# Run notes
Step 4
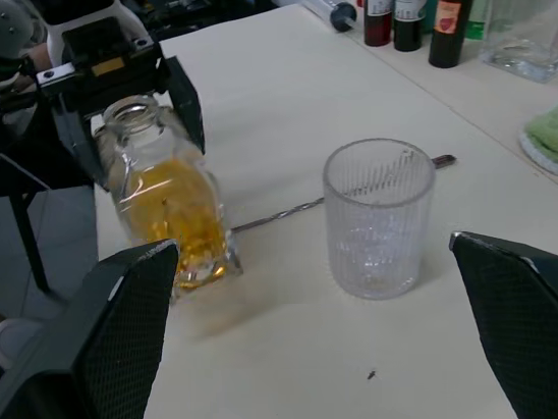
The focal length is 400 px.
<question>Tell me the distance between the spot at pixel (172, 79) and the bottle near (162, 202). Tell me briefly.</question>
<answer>Around 8.9 centimetres.</answer>
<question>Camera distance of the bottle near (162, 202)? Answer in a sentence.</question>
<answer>It's roughly 23.6 centimetres from the lens.</answer>
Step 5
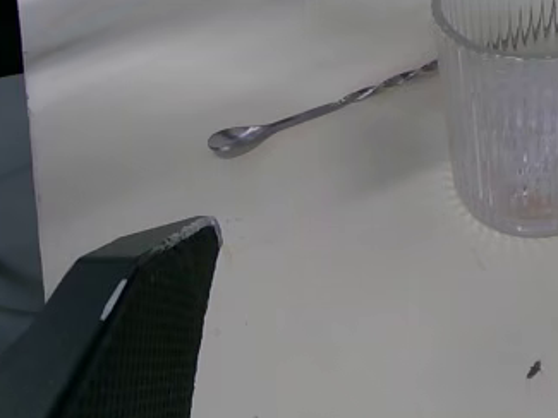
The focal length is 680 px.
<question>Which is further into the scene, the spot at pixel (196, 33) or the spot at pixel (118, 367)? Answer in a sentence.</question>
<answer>I'd go with the spot at pixel (196, 33).</answer>
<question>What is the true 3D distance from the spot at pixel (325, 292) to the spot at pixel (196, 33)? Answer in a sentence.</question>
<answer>They're about 19.1 centimetres apart.</answer>
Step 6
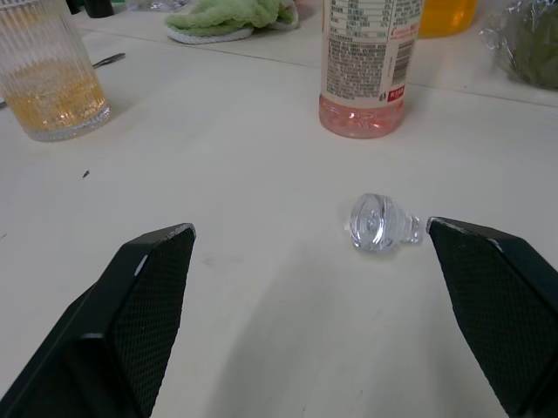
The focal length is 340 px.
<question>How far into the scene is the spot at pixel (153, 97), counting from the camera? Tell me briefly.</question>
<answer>Close to 31.2 centimetres.</answer>
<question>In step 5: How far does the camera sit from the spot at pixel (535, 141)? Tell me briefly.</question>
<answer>21.4 centimetres.</answer>
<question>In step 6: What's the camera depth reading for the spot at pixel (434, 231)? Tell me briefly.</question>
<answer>Around 10.2 centimetres.</answer>
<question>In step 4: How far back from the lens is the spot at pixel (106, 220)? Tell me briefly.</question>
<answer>Estimated at 36.8 centimetres.</answer>
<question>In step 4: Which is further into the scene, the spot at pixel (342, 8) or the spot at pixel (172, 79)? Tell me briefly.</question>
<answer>Farther: the spot at pixel (342, 8)</answer>
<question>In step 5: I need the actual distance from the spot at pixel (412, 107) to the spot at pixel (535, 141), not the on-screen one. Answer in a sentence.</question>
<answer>My estimate is 10.5 centimetres.</answer>
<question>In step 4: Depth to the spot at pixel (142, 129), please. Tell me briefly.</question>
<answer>Somewhere near 23.8 centimetres.</answer>
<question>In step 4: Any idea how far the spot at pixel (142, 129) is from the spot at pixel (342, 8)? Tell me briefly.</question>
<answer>roughly 47.8 centimetres</answer>
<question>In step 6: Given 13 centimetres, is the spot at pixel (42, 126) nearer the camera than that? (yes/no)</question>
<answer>No.</answer>
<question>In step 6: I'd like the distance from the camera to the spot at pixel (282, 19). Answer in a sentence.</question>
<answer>The spot at pixel (282, 19) sits about 43.0 centimetres away.</answer>
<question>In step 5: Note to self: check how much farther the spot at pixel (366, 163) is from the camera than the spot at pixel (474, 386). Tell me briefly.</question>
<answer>Roughly 7.3 centimetres farther from the camera.</answer>
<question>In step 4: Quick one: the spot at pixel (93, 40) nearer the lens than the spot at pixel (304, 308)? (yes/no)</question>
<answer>Yes.</answer>
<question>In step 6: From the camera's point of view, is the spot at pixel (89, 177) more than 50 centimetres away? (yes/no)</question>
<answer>No.</answer>
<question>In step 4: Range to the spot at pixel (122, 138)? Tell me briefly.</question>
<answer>Looks like 23.7 centimetres.</answer>
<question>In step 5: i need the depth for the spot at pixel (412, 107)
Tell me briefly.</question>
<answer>31.3 centimetres.</answer>
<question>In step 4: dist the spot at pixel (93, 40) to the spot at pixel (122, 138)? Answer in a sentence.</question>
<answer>I'd say 6.8 centimetres.</answer>
